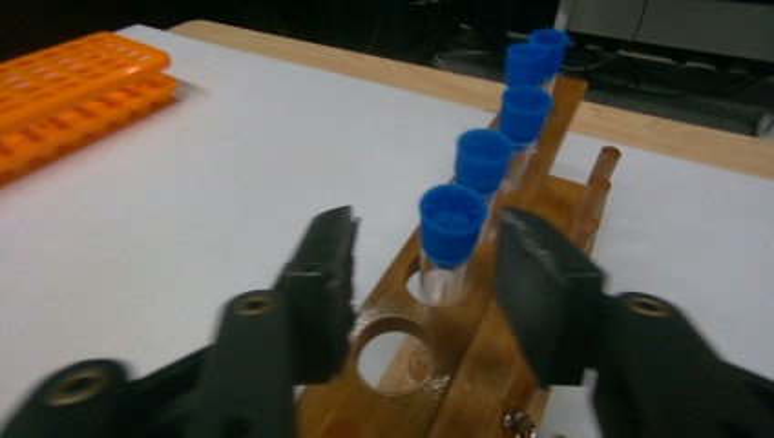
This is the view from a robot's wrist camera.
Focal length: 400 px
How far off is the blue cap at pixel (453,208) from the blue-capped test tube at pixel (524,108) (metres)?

0.074 m

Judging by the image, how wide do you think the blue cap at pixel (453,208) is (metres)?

0.012 m

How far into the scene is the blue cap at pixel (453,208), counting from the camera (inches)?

3.4 in

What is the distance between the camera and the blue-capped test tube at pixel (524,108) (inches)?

5.5 in

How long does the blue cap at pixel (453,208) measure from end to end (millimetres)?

18 mm

